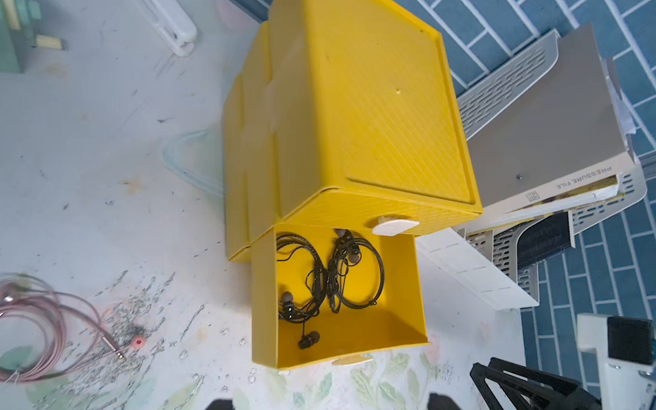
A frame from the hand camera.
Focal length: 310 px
Distance of the pinkish-copper earphone coil at pixel x=14, y=327 from the lens?
=> 25 centimeters
How far off is point x=0, y=8 from whoever took this picture?
=> 27 centimeters
What distance separates point x=425, y=164 from the camera?
=> 27 centimeters
